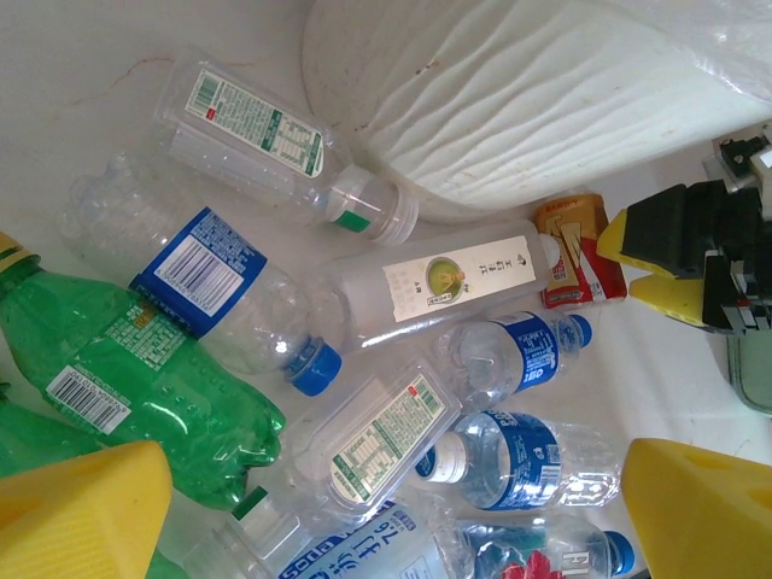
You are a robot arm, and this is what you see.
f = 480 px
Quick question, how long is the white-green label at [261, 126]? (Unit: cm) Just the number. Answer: 7.3
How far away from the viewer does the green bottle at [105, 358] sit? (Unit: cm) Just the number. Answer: 19.3
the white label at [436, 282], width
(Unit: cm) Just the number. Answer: 3.3
